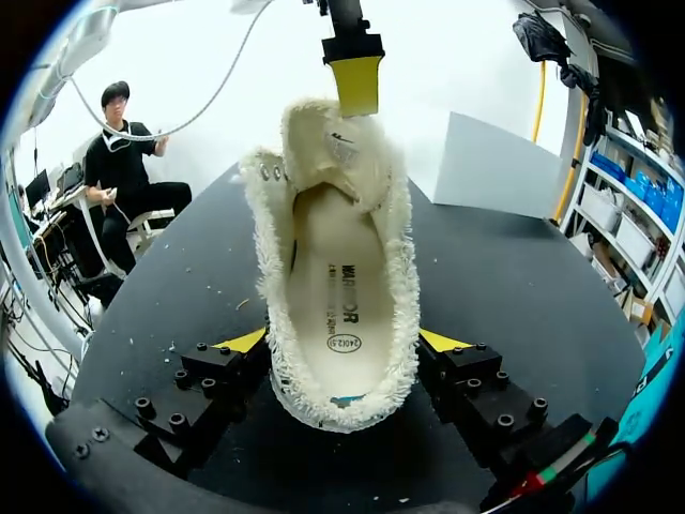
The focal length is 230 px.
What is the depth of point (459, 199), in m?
0.308
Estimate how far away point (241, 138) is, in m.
1.236
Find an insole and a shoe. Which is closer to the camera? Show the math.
Insole: at (338, 295), depth ≈ 13.2 cm
Shoe: at (329, 200), depth ≈ 15.3 cm
Depths: 13.2 < 15.3
Answer: insole
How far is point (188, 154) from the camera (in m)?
1.222
